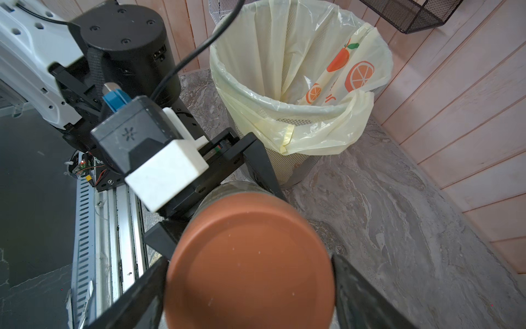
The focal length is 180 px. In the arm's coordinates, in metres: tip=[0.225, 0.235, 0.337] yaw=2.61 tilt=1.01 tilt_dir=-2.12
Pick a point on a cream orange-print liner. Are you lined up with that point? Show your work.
Cream orange-print liner: pixel (366, 105)
Going straight down, the gripper lands at: (253, 267)
Error right in the picture ≈ 0.130 m
Error up in the picture ≈ 0.156 m
Picture right, in the arm's axes = (cos(yaw), sin(yaw)) = (cos(2.61), sin(2.61)) = (-0.862, 0.507)
Picture up, in the arm's axes = (-sin(yaw), cos(yaw)) = (-0.507, -0.862)
Move = error right × picture right + error up × picture up = 0.130 × (-0.862, 0.507) + 0.156 × (-0.507, -0.862) = (-0.191, -0.069) m
Goal = tip + move = (0.225, 0.235) + (-0.191, -0.069) = (0.034, 0.166) m
Distance to move = √((-0.191)² + (-0.069)²) = 0.203 m
Lined up (within 0.02 m)? 0.203 ≥ 0.02, so no
